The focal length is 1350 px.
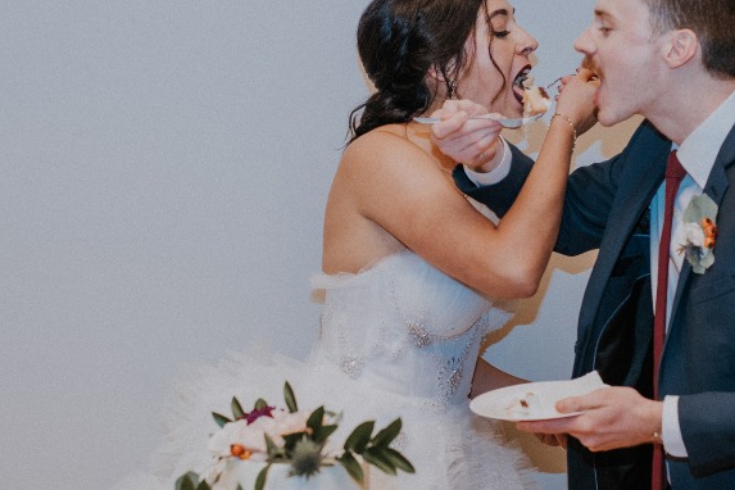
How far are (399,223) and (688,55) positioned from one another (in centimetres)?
81

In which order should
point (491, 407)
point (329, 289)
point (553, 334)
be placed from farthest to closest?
point (553, 334) → point (329, 289) → point (491, 407)

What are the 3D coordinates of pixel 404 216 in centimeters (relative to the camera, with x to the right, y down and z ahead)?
(9, -7, 308)

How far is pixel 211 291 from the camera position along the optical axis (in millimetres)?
3941

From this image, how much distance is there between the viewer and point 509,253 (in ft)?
9.67

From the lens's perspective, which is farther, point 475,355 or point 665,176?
point 475,355

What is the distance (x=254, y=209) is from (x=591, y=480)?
150cm

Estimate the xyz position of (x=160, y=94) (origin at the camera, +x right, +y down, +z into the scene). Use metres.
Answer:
(-0.59, -0.43, 3.94)

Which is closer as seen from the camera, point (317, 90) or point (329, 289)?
point (329, 289)

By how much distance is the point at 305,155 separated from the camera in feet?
12.8

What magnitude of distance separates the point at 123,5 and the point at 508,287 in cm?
161

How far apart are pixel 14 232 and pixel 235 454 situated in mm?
2127

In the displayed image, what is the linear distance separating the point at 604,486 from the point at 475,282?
0.54 metres

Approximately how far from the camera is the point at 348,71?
390 centimetres

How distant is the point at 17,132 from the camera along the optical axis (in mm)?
3987

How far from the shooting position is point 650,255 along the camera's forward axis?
2748 millimetres

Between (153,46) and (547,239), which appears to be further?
(153,46)

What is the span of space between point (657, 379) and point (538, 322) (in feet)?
4.23

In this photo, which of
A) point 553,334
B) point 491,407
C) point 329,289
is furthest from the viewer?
point 553,334

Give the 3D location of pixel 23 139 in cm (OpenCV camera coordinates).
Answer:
(-99, -31, 399)

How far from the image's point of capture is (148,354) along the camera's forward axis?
396 cm

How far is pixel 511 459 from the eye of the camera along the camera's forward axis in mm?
3203

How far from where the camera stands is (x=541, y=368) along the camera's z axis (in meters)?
3.86
